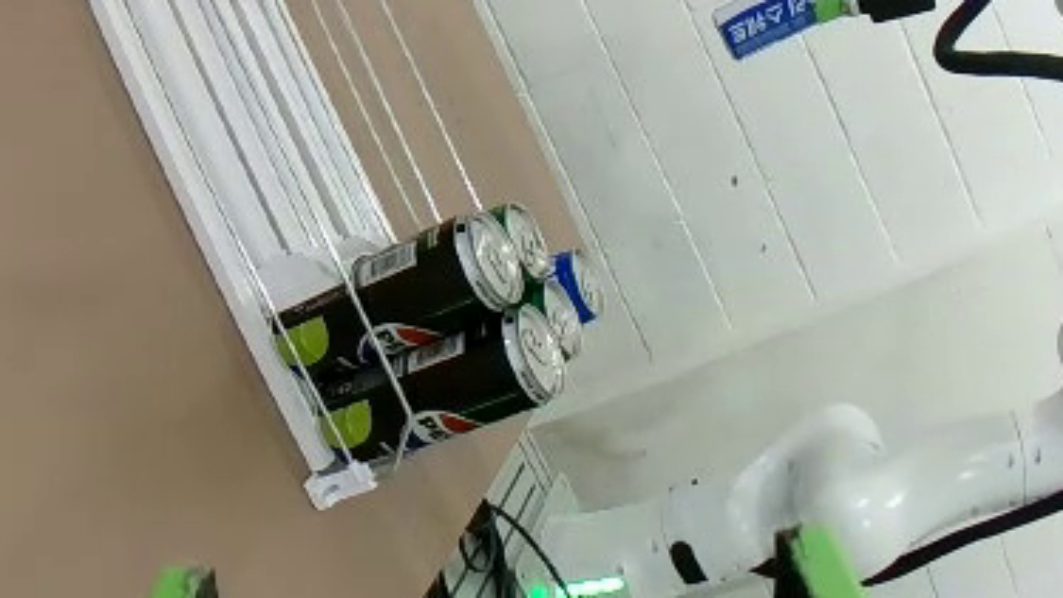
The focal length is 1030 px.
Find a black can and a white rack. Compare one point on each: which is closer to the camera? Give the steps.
Black can: at (491, 372), depth ≈ 53.0 cm
White rack: at (197, 18), depth ≈ 61.2 cm
Depths: 53.0 < 61.2
Answer: black can
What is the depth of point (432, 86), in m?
0.954
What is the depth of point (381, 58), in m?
0.870
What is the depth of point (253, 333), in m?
0.559
